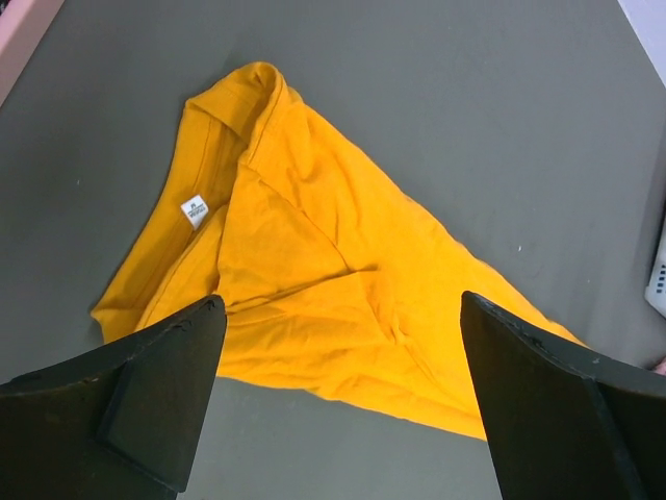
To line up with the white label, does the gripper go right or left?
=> Left.
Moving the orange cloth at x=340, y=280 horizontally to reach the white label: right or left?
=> Left.
